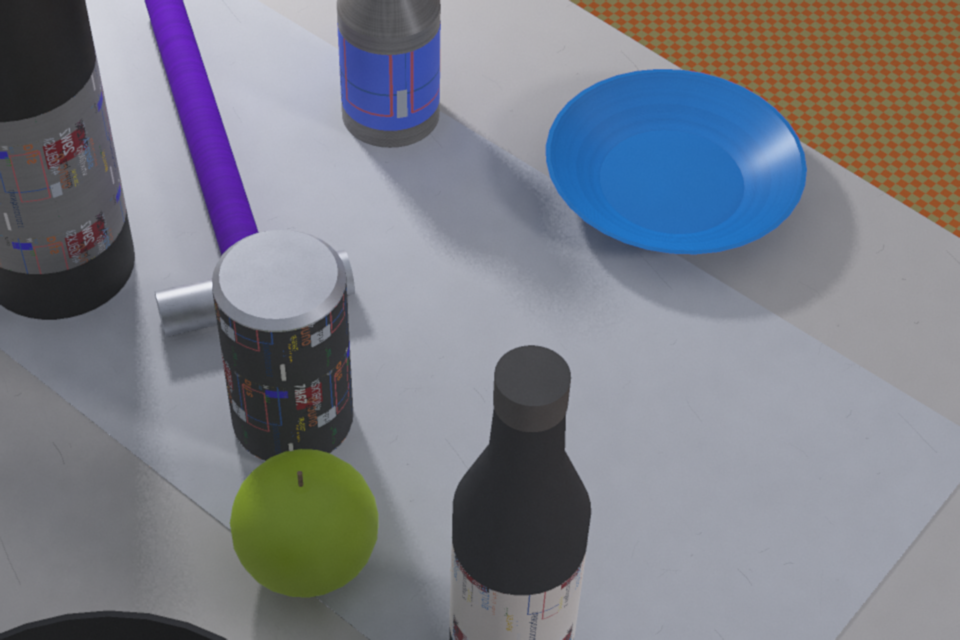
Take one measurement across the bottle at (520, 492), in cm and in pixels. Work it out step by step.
Physical span: about 5.6 cm
Edges: (455, 491), (588, 494)
Apparent span = sqrt((588 - 455)^2 + (494 - 491)^2) = 133 px
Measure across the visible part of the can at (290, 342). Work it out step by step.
Physical span: about 6.4 cm
Edges: (221, 350), (349, 336)
Apparent span = sqrt((349 - 221)^2 + (350 - 336)^2) = 129 px
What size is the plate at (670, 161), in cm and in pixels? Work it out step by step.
Physical span: about 15.8 cm
Edges: (546, 161), (805, 161)
Apparent span = 805 - 546 = 259 px
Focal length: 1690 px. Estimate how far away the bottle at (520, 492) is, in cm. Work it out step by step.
Depth = focal length * physical span / apparent span = 1690 * 5.6 / 133 = 71.2 cm
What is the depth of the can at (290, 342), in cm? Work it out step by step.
Depth = focal length * physical span / apparent span = 1690 * 6.4 / 129 = 83.8 cm
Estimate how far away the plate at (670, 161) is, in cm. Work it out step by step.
Depth = focal length * physical span / apparent span = 1690 * 15.8 / 259 = 103.1 cm
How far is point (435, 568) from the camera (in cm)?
86.7
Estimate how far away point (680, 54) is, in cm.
206.7
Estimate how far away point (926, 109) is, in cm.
201.5
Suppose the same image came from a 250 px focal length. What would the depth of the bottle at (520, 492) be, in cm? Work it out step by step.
Depth = focal length * physical span / apparent span = 250 * 5.6 / 133 = 10.5 cm
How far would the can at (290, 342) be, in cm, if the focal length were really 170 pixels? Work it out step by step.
Depth = focal length * physical span / apparent span = 170 * 6.4 / 129 = 8.4 cm
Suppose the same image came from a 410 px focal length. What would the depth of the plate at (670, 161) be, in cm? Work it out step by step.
Depth = focal length * physical span / apparent span = 410 * 15.8 / 259 = 25.0 cm
